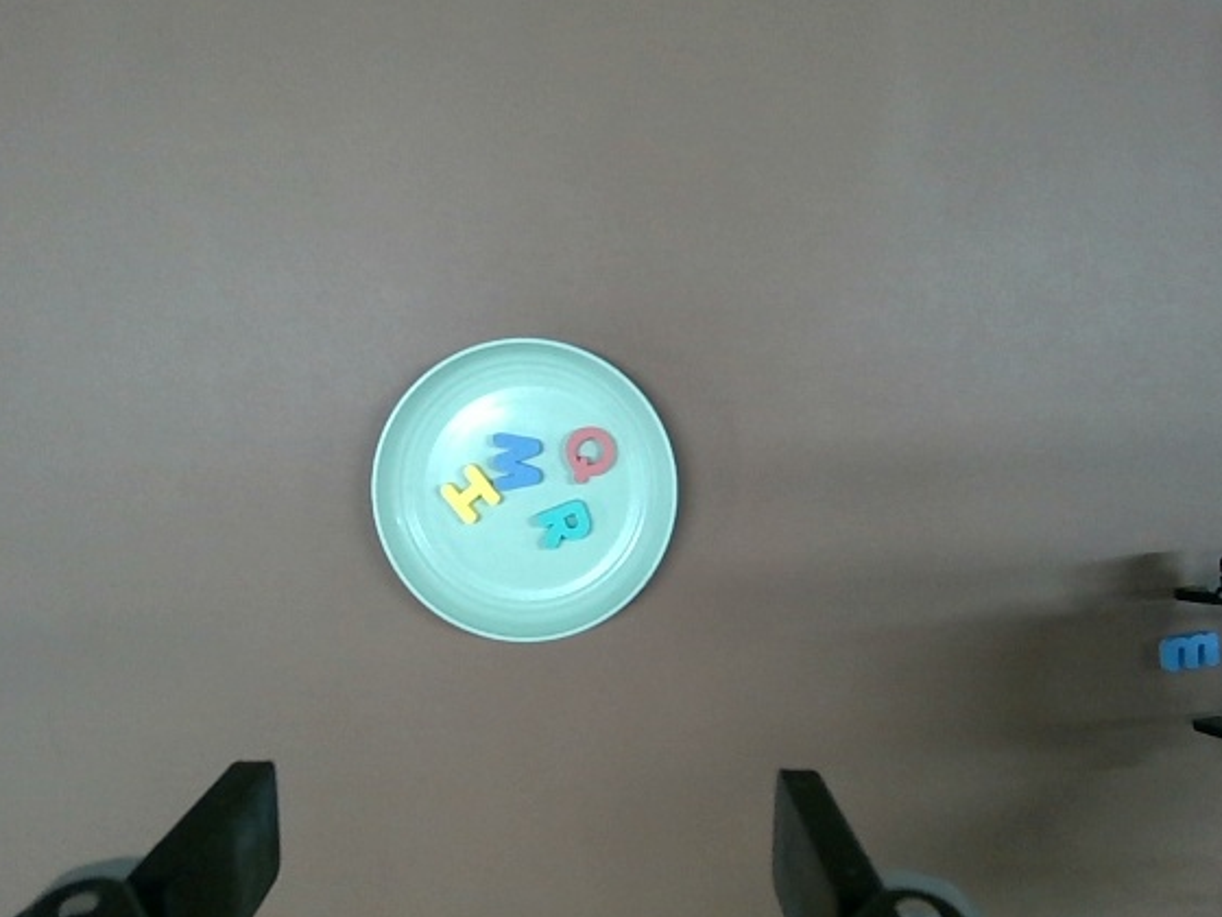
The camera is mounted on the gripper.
**How much distance separates the camera from the mint green plate @ x=553, y=557? Measure in inches.**
22.6 in

**Exceeds 15 in in width: the mint green plate @ x=553, y=557? Reply YES or NO.**
NO

